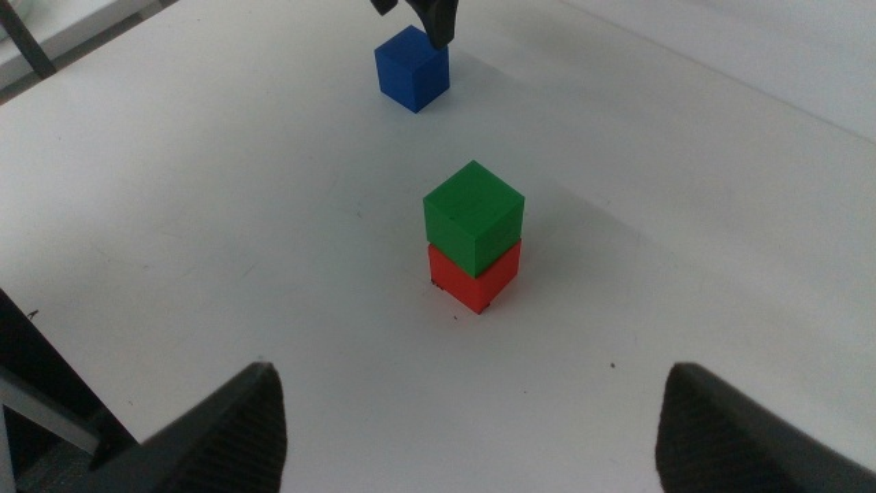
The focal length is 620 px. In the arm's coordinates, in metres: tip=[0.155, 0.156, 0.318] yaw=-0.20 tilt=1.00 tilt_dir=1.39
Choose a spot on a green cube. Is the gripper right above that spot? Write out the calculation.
Green cube: at (472, 206)
Where the gripper would land: below the picture
Gap right in the picture ≈ 0.008 m
Gap up in the picture ≈ 0.215 m
Picture right, in the arm's axes = (cos(yaw), sin(yaw)) = (cos(-0.20), sin(-0.20)) = (0.980, -0.199)
Picture up, in the arm's axes = (-sin(yaw), cos(yaw)) = (0.199, 0.980)
Move = gap right × picture right + gap up × picture up = 0.008 × (0.980, -0.199) + 0.215 × (0.199, 0.980) = (0.051, 0.209) m
Goal = tip + move = (0.155, 0.156) + (0.051, 0.209) = (0.206, 0.365) m
Distance to move = √(0.051² + 0.209²) = 0.215 m
Lined up (within 0.02 m)? 0.215 ≥ 0.02, so no
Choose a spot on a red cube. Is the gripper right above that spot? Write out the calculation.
Red cube: at (472, 289)
Where the gripper would land: below the picture
Gap right in the picture ≈ 0.010 m
Gap up in the picture ≈ 0.198 m
Picture right, in the arm's axes = (cos(yaw), sin(yaw)) = (cos(-0.20), sin(-0.20)) = (0.980, -0.199)
Picture up, in the arm's axes = (-sin(yaw), cos(yaw)) = (0.199, 0.980)
Move = gap right × picture right + gap up × picture up = 0.010 × (0.980, -0.199) + 0.198 × (0.199, 0.980) = (0.049, 0.192) m
Goal = tip + move = (0.155, 0.156) + (0.049, 0.192) = (0.204, 0.348) m
Distance to move = √(0.049² + 0.192²) = 0.198 m
Lined up (within 0.02 m)? 0.198 ≥ 0.02, so no
